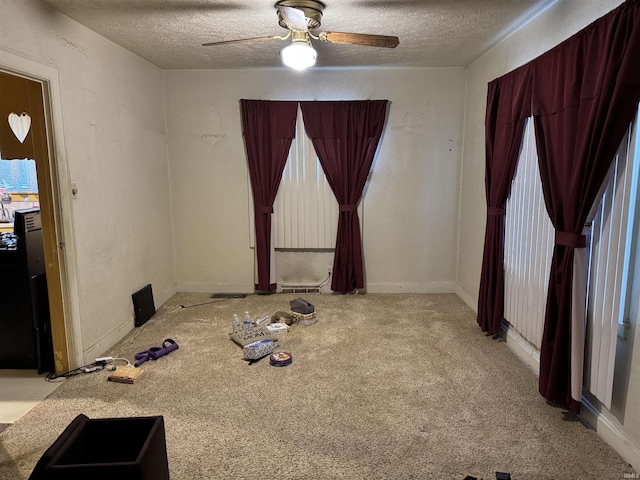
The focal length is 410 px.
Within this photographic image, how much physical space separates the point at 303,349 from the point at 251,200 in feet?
6.59

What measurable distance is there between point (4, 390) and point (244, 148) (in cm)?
300

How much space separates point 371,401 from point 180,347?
1.66 metres

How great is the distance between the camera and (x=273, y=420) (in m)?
2.36

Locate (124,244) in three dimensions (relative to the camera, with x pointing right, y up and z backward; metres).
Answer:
(-1.72, -0.04, -3.64)

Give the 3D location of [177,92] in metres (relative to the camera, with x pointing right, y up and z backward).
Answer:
(-1.56, 1.61, -4.52)

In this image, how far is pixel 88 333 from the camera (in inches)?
122

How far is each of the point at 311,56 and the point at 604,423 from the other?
2.67 m

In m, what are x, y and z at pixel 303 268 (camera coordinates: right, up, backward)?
(-0.19, -0.33, -4.77)

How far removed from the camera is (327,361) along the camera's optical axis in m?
3.09

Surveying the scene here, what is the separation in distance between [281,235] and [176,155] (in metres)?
1.48

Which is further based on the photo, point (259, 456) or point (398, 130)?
point (398, 130)

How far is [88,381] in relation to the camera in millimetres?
2824

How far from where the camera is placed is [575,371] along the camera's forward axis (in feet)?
7.39

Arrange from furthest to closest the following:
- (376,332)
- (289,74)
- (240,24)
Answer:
(289,74)
(376,332)
(240,24)

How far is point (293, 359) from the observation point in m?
3.13

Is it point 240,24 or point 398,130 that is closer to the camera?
point 240,24

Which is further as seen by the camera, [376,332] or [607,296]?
[376,332]

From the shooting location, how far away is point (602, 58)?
203 cm

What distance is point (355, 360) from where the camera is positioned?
3104 mm

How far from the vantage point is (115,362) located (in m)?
3.10

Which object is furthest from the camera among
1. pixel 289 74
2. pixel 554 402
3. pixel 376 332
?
pixel 289 74

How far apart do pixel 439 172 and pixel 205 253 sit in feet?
9.25
